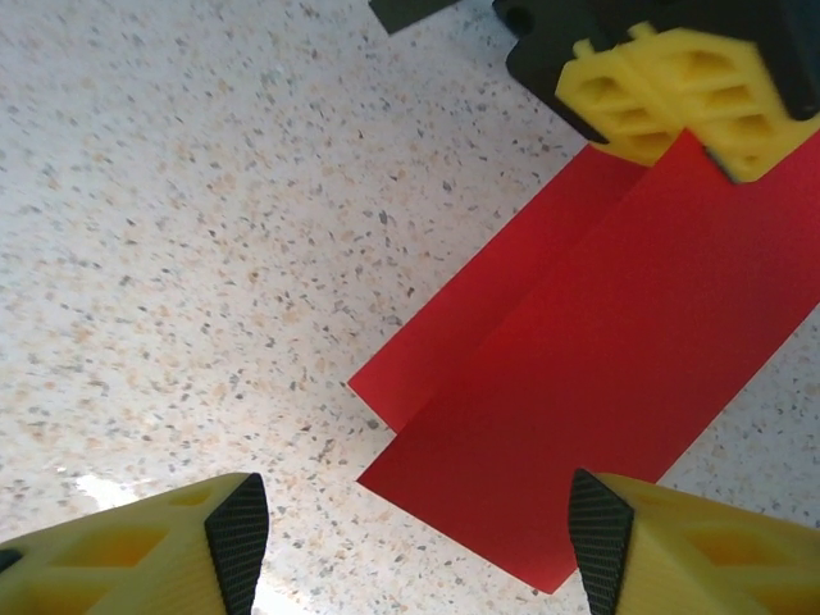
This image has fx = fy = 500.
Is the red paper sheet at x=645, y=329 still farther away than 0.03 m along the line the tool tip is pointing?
yes
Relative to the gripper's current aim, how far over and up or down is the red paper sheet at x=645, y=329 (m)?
right by 0.056, up by 0.013
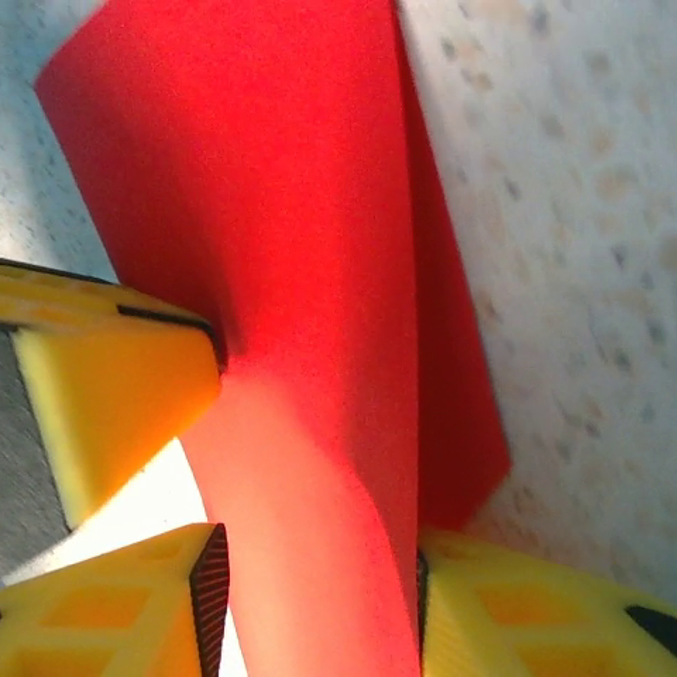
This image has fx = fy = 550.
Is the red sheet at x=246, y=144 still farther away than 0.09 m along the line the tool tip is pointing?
no
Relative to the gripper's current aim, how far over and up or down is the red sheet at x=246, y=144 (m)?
left by 0.011, up by 0.061
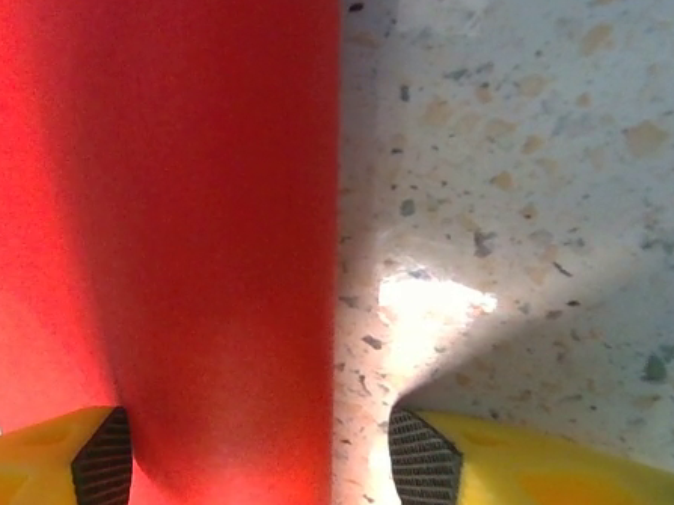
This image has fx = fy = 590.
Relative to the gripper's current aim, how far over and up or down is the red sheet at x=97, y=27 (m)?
left by 0.023, up by 0.060
